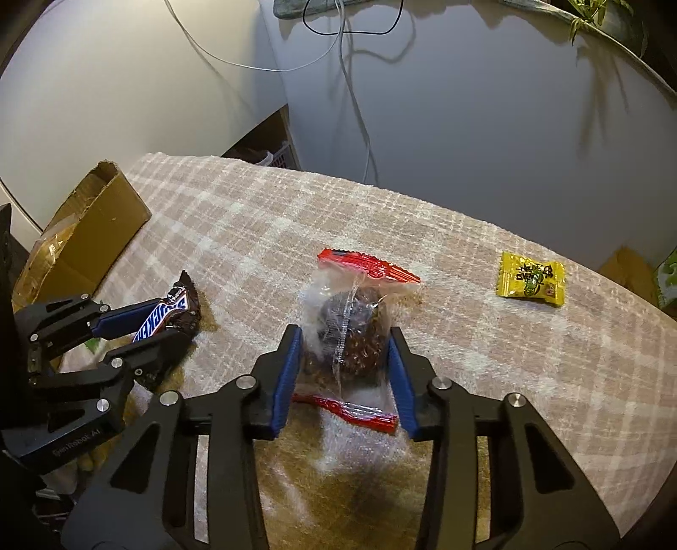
Q: Depth order question: does the point at (416, 483) come after the small yellow candy at (531, 279) going away from the camera?
(A) Yes
(B) No
A: B
Q: what is distance of the point at (419, 292) to the camera
(A) 13.7 cm
(B) 7.4 cm
A: A
Q: How far is the small yellow candy at (531, 279) from the point at (477, 168)?
(A) 46.6 cm
(B) 27.2 cm
A: A
Q: So how far away from us is the point at (477, 168) in this picture?
(A) 48.3 cm
(B) 79.4 cm
A: A
Q: What is the true 3D distance from the point at (301, 158) to the point at (357, 356)?
(A) 25.4 cm
(B) 44.1 cm
(C) 133.5 cm
(D) 76.8 cm
A: D
Q: Would you say the point at (161, 312) or the point at (301, 158) is farther from the camera?
(A) the point at (301, 158)
(B) the point at (161, 312)
A: A
Q: Along the viewing direction, how far away is the point at (357, 356)?
(A) 15.8 cm
(B) 6.3 cm
(C) 4.0 cm
(D) 10.0 cm
A: D
